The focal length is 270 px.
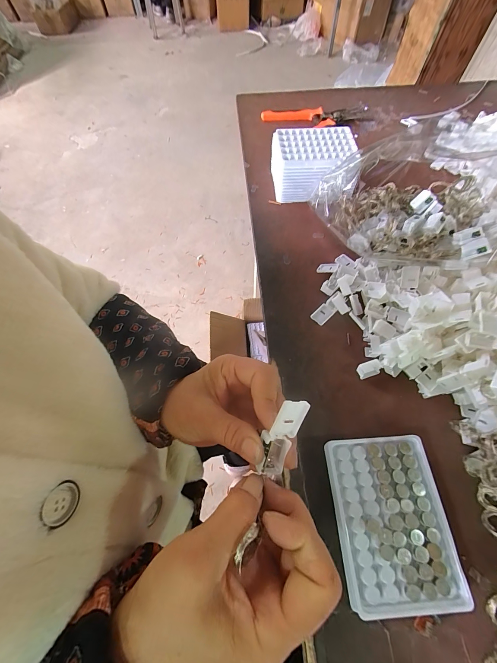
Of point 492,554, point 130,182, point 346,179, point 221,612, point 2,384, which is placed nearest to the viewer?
point 221,612

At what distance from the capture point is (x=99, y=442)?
0.207m

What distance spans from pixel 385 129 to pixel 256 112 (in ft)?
0.918

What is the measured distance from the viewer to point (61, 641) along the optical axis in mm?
156

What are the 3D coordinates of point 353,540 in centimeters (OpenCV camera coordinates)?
(9.5, 18.4, 24.9)

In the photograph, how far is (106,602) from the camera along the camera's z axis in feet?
0.528

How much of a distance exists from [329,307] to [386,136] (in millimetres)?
490

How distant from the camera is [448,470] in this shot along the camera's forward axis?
286mm

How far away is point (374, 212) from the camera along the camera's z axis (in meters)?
0.393

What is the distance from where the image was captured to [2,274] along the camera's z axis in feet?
0.556

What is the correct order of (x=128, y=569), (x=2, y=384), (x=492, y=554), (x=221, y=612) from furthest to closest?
1. (x=492, y=554)
2. (x=128, y=569)
3. (x=2, y=384)
4. (x=221, y=612)

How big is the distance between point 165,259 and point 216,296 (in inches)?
13.59

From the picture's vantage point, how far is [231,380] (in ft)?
0.708

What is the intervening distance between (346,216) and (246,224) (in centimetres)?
112.4

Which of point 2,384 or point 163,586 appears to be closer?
point 163,586

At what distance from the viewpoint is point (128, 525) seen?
0.680ft

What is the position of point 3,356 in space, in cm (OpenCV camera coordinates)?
(-15.1, 1.4, 16.8)

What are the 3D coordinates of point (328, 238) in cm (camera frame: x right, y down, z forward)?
(12.8, -15.0, 42.2)

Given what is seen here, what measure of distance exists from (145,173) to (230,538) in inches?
75.66

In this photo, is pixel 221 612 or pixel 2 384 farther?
pixel 2 384

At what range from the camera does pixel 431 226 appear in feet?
1.132

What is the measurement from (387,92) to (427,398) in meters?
0.732
